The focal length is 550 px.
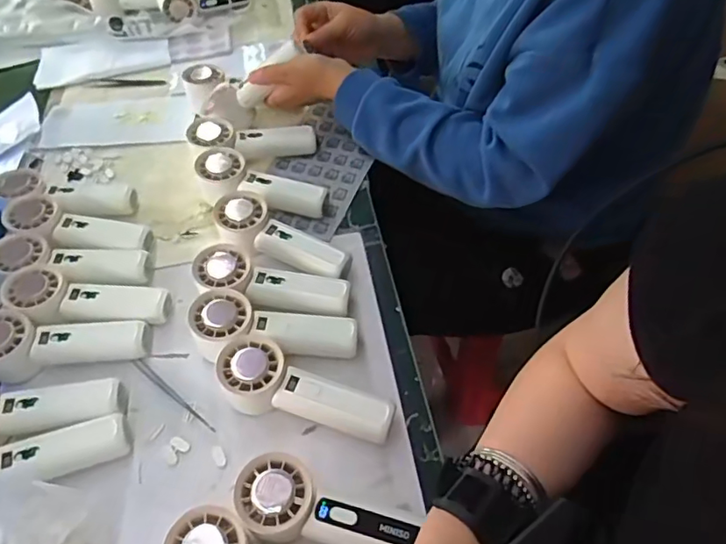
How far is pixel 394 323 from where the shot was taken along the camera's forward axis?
0.552m

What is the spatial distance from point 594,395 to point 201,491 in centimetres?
32.5

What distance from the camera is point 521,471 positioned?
14.18 inches

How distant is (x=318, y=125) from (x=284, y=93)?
83 millimetres

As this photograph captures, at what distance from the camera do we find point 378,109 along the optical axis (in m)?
0.643

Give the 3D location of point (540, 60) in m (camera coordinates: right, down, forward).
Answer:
(0.176, -0.210, 0.544)

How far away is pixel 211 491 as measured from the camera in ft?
1.515

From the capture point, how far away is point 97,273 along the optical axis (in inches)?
23.16

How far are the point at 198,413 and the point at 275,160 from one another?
0.353 metres

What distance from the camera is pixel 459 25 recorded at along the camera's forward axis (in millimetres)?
741

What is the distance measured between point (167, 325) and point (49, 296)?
116 mm

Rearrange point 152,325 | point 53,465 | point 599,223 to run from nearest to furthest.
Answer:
point 53,465, point 152,325, point 599,223

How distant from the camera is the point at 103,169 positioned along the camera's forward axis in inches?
29.16

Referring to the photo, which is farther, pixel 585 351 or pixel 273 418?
pixel 273 418

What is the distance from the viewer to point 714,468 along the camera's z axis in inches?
31.53

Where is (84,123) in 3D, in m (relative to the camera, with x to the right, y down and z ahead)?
(-0.411, -0.220, 0.811)

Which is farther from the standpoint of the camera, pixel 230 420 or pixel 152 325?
pixel 152 325

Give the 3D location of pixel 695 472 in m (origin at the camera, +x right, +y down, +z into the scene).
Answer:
(0.484, 0.291, 0.798)

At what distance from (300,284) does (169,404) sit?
16.5 cm

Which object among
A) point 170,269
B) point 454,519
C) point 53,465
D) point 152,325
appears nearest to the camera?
point 454,519

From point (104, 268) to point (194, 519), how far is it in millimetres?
311

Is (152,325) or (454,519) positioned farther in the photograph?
(152,325)

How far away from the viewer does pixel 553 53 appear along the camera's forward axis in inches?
21.07
